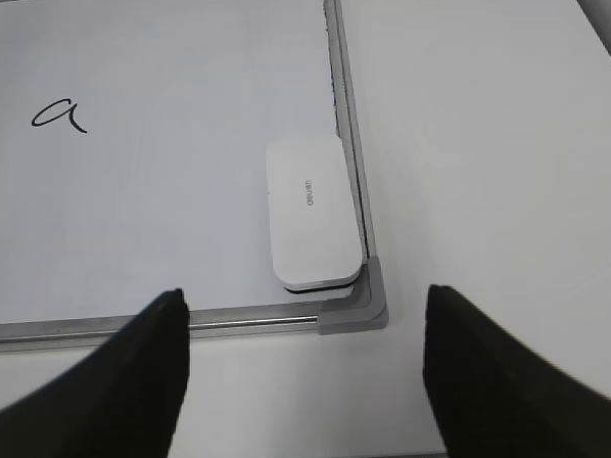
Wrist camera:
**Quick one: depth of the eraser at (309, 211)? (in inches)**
Around 13.8 in.

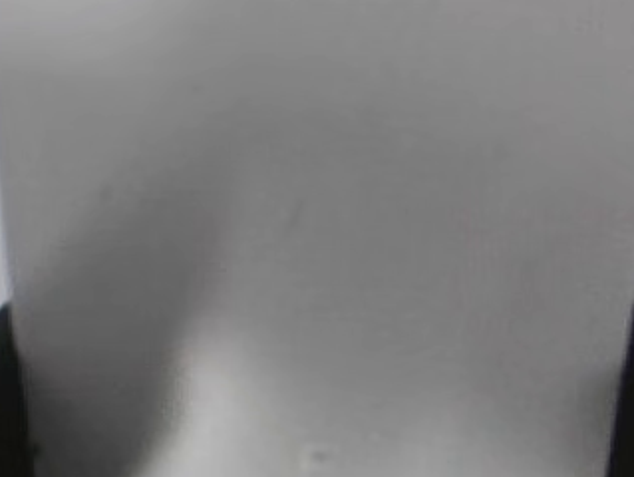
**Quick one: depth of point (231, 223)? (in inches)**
Around 3.7 in.

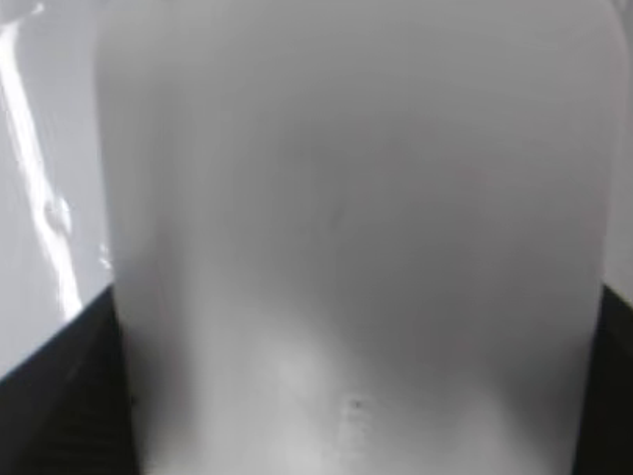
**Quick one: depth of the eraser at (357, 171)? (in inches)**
Around 3.6 in.

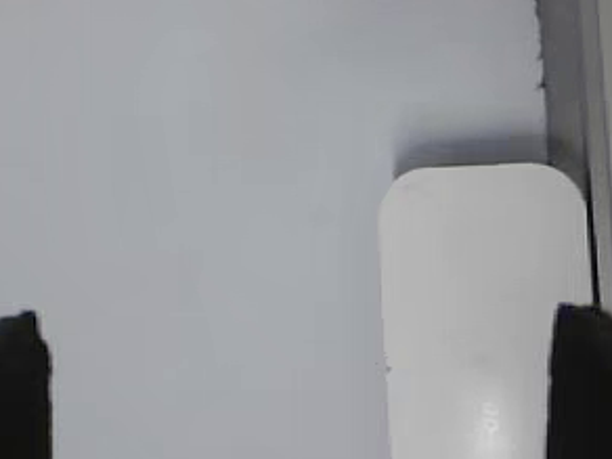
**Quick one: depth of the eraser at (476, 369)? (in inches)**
Around 13.0 in.

